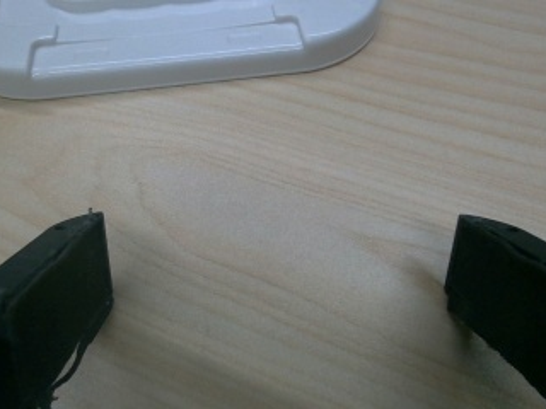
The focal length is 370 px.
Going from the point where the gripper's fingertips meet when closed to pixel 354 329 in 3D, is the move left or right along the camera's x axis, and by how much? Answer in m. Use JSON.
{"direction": "right", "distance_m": 0.021}

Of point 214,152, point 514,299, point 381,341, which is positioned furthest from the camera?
point 214,152

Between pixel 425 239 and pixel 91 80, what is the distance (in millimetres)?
118

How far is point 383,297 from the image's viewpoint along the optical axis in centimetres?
10.0

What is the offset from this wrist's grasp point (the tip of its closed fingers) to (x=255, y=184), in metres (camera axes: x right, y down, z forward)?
(-0.005, -0.012, 0.001)

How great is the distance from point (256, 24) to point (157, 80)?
0.134 feet

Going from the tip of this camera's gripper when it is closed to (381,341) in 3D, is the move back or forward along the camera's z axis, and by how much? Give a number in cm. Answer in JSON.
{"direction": "back", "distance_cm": 1.8}

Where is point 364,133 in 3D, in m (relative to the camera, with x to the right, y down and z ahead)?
(0.030, -0.023, 0.125)

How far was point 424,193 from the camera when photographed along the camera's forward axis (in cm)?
11.6

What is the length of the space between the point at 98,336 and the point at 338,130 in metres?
0.094

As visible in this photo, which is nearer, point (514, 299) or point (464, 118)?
point (514, 299)

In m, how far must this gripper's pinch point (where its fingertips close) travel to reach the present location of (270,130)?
0.033

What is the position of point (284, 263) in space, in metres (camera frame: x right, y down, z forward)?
(0.003, 0.016, 0.102)

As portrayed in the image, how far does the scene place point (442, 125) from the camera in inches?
5.09

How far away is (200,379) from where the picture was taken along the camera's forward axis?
0.286 feet

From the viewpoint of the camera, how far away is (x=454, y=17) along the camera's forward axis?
0.513 ft

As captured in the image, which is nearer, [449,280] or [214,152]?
[449,280]

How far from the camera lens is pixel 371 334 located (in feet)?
0.312

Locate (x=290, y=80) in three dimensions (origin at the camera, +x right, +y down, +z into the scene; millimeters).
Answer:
(6, -45, 135)

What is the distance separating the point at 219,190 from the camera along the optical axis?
11.2cm

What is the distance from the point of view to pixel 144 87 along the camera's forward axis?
5.05 inches

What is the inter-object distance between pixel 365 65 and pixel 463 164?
50 millimetres

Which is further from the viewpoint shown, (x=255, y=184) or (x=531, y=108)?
(x=531, y=108)

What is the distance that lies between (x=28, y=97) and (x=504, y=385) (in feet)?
0.537

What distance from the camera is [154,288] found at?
96mm

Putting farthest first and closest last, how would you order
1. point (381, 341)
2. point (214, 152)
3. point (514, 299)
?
point (214, 152)
point (381, 341)
point (514, 299)
